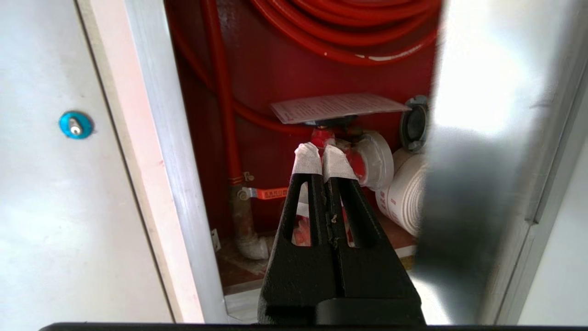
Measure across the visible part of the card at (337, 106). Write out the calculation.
Physical size ≈ 20.5 cm
Edges: (274, 114), (393, 100)
Size in the image = √((393 - 274)² + (114 - 100)²) = 120 px
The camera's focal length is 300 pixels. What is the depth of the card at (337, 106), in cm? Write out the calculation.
Depth = focal length · physical size / size in the image = 300 · 20.5 / 120 = 51.2 cm
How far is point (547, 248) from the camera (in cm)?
62.5
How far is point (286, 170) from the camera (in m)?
0.605
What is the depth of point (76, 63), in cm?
49.8
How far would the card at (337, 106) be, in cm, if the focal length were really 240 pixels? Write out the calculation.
Depth = focal length · physical size / size in the image = 240 · 20.5 / 120 = 41.0 cm
